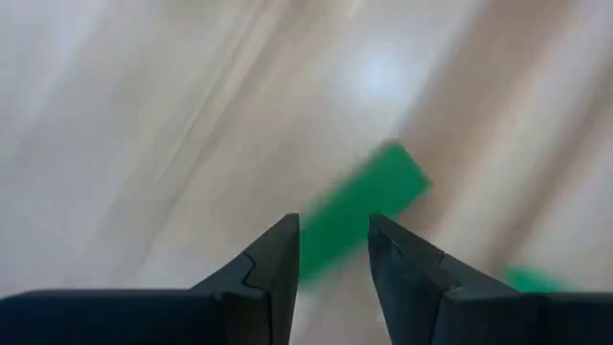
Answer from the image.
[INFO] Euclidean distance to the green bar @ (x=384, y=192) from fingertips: 4.1 centimetres
